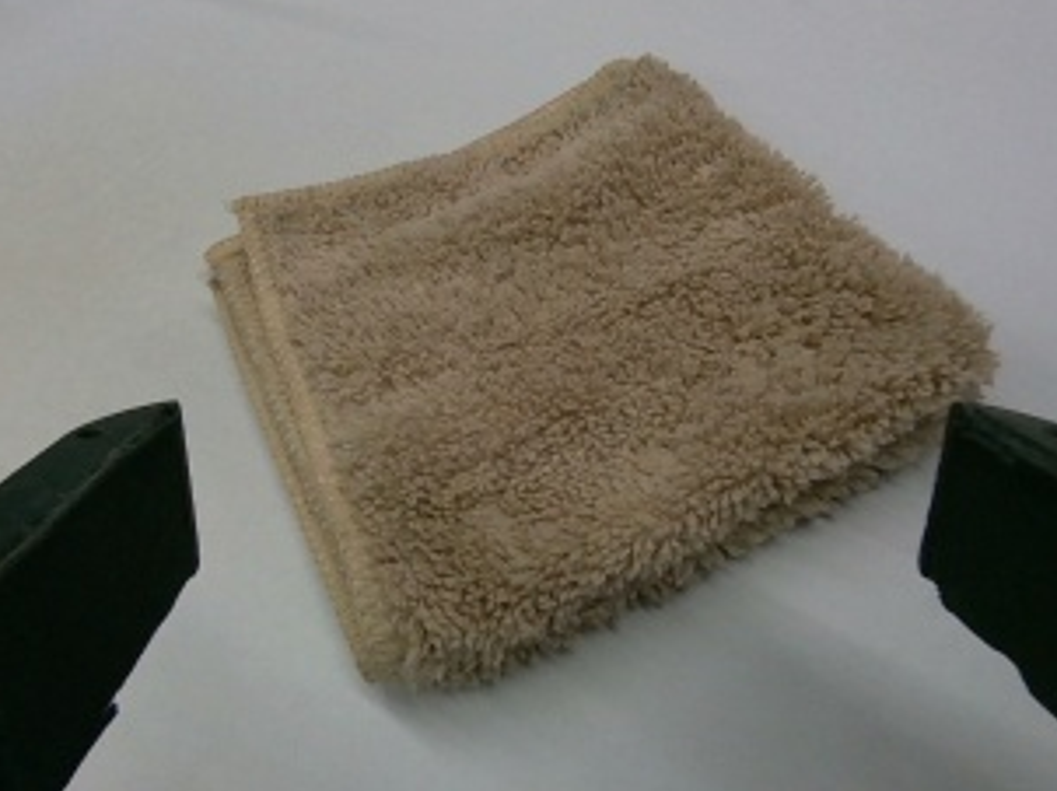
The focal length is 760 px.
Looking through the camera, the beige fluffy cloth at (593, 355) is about 15 centimeters away.
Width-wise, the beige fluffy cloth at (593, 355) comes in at 13 centimeters.
